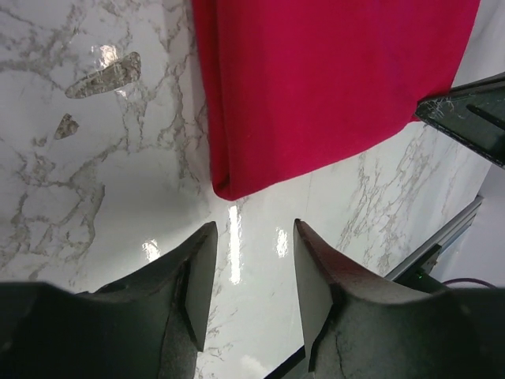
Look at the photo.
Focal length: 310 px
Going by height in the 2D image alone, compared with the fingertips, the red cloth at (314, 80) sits higher.
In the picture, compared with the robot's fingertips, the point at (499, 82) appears higher.
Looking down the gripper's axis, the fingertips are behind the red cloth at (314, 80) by 5.3 centimeters.
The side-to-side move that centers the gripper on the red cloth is 2.9 centimeters right.
